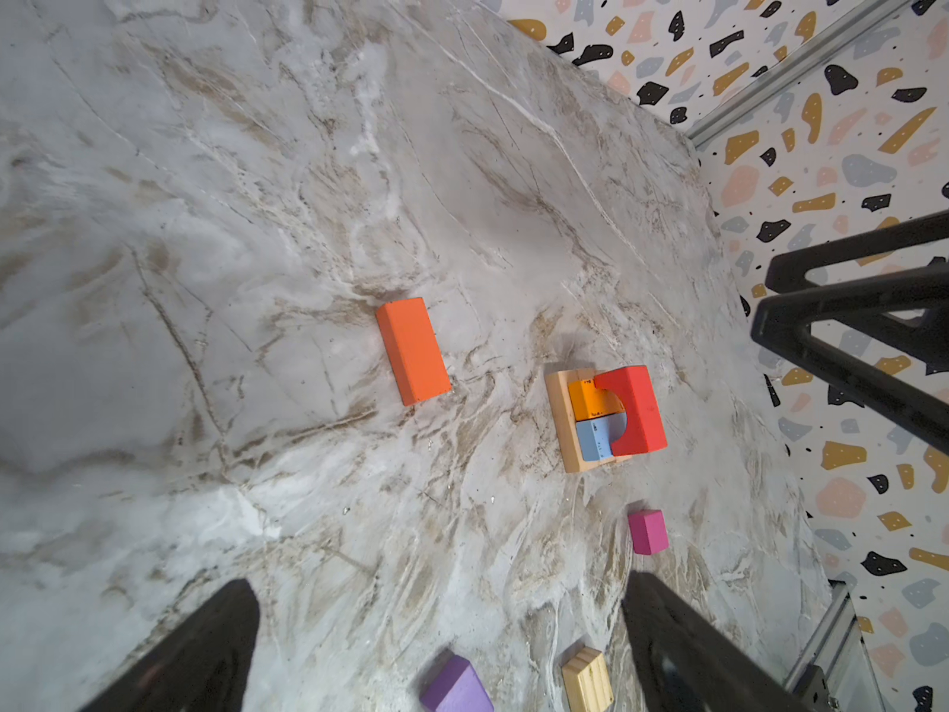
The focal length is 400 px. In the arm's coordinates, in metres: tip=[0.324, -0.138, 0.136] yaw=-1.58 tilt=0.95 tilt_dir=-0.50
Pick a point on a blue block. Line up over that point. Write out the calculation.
Blue block: at (598, 431)
Going straight down, the gripper lands at: (293, 564)
Offset right in the picture ≈ 0.210 m
Offset up in the picture ≈ 0.078 m
Picture right, in the arm's axes = (cos(yaw), sin(yaw)) = (cos(-1.58), sin(-1.58)) = (-0.009, -1.000)
Picture up, in the arm's axes = (-sin(yaw), cos(yaw)) = (1.000, -0.009)
Move = offset right × picture right + offset up × picture up = 0.210 × (-0.009, -1.000) + 0.078 × (1.000, -0.009) = (0.076, -0.211) m
New position = tip + move = (0.324, -0.138) + (0.076, -0.211) = (0.400, -0.349) m
Length of the move = √(0.076² + (-0.211)²) = 0.224 m
Lined up to begin with (within 0.02 m)? 0.224 ≥ 0.02, so no
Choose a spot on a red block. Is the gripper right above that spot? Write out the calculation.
Red block: at (630, 381)
Going straight down, the gripper lands at: (293, 564)
Offset right in the picture ≈ 0.214 m
Offset up in the picture ≈ 0.108 m
Picture right, in the arm's axes = (cos(yaw), sin(yaw)) = (cos(-1.58), sin(-1.58)) = (-0.009, -1.000)
Picture up, in the arm's axes = (-sin(yaw), cos(yaw)) = (1.000, -0.009)
Move = offset right × picture right + offset up × picture up = 0.214 × (-0.009, -1.000) + 0.108 × (1.000, -0.009) = (0.106, -0.215) m
New position = tip + move = (0.324, -0.138) + (0.106, -0.215) = (0.430, -0.353) m
Length of the move = √(0.106² + (-0.215)²) = 0.240 m
Lined up (within 0.02 m)? 0.240 ≥ 0.02, so no
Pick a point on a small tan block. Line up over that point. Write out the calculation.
Small tan block: at (586, 671)
Going straight down, the gripper lands at: (293, 564)
Offset right in the picture ≈ 0.195 m
Offset up in the picture ≈ -0.071 m
Picture right, in the arm's axes = (cos(yaw), sin(yaw)) = (cos(-1.58), sin(-1.58)) = (-0.009, -1.000)
Picture up, in the arm's axes = (-sin(yaw), cos(yaw)) = (1.000, -0.009)
Move = offset right × picture right + offset up × picture up = 0.195 × (-0.009, -1.000) + (-0.071) × (1.000, -0.009) = (-0.073, -0.194) m
New position = tip + move = (0.324, -0.138) + (-0.073, -0.194) = (0.251, -0.332) m
Length of the move = √((-0.073)² + (-0.194)²) = 0.207 m
Lined up to begin with (within 0.02 m)? 0.207 ≥ 0.02, so no
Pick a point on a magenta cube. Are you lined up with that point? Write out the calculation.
Magenta cube: at (646, 523)
Going straight down, the gripper lands at: (293, 564)
Offset right in the picture ≈ 0.285 m
Offset up in the picture ≈ 0.016 m
Picture right, in the arm's axes = (cos(yaw), sin(yaw)) = (cos(-1.58), sin(-1.58)) = (-0.009, -1.000)
Picture up, in the arm's axes = (-sin(yaw), cos(yaw)) = (1.000, -0.009)
Move = offset right × picture right + offset up × picture up = 0.285 × (-0.009, -1.000) + 0.016 × (1.000, -0.009) = (0.013, -0.285) m
New position = tip + move = (0.324, -0.138) + (0.013, -0.285) = (0.337, -0.423) m
Length of the move = √(0.013² + (-0.285)²) = 0.285 m
Lined up (within 0.02 m)? 0.285 ≥ 0.02, so no
